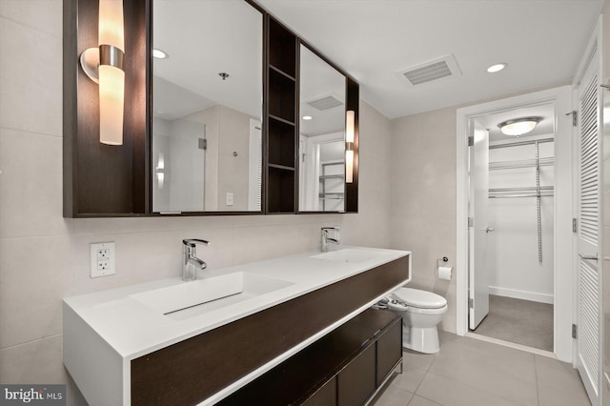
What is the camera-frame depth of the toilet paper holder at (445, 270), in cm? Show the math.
Opposite edges: (444, 256), (444, 280)
Real span across the view: about 23.5 cm
Apparent span = 280 - 256 = 24 px
Focal length: about 300 px
Distance from the camera = focal length * real span / apparent span = 300 * 23.5 / 24 = 293.8 cm
